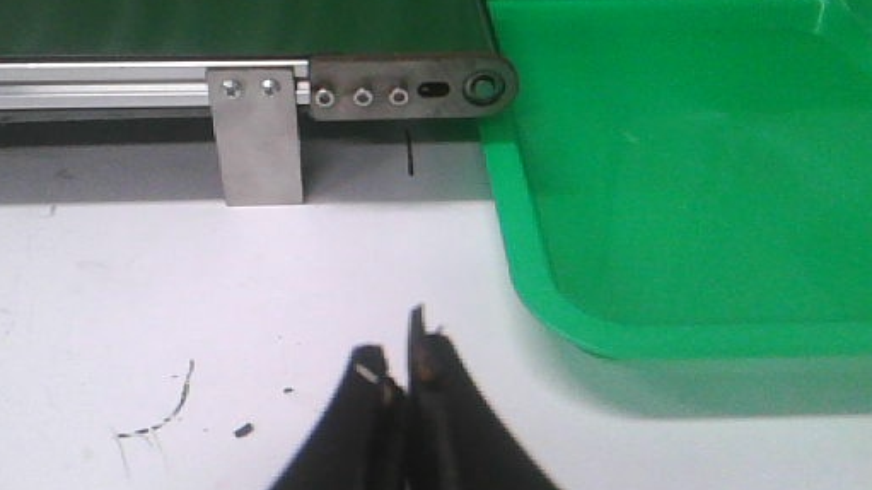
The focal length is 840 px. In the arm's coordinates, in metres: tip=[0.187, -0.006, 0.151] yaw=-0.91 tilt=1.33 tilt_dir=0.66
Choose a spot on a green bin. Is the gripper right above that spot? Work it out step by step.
Green bin: pixel (702, 163)
Going straight down, the gripper lands: below the image
Error right in the image: about 0.139 m
Error up in the image: about 0.247 m
Image right, in the arm's axes = (cos(yaw), sin(yaw)) = (cos(-0.91), sin(-0.91)) = (0.614, -0.790)
Image up, in the arm's axes = (-sin(yaw), cos(yaw)) = (0.790, 0.614)
Move = error right * image right + error up * image up = 0.139 * (0.614, -0.790) + 0.247 * (0.790, 0.614) = (0.280, 0.042) m
Target = tip + move = (0.187, -0.006) + (0.280, 0.042) = (0.467, 0.036) m
Length of the move = sqrt(0.280^2 + 0.042^2) = 0.283 m
Lined up (within 0.02 m)? 0.283 >= 0.02, so no
